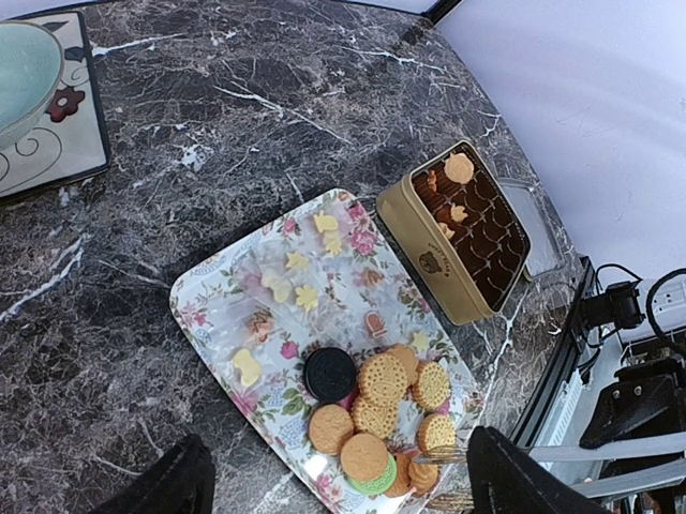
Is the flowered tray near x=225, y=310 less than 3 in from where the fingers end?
No.
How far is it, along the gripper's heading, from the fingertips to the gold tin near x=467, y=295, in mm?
263 mm more.
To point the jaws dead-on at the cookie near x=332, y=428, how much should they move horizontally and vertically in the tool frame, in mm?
In the gripper's frame, pointing the fingers straight at the cookie near x=332, y=428 calls for a shift of 4 mm left and 151 mm down.
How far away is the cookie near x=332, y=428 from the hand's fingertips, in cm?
About 20 cm.
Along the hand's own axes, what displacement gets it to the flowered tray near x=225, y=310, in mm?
Shift 85 mm left, 58 mm down and 167 mm forward.
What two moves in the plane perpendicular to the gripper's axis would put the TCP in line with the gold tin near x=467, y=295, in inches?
In the gripper frame, pointing the fingers straight at the gold tin near x=467, y=295 calls for a shift of 5 in right and 4 in down.
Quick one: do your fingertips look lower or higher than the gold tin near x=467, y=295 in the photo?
In the photo, the fingertips appear lower than the gold tin near x=467, y=295.
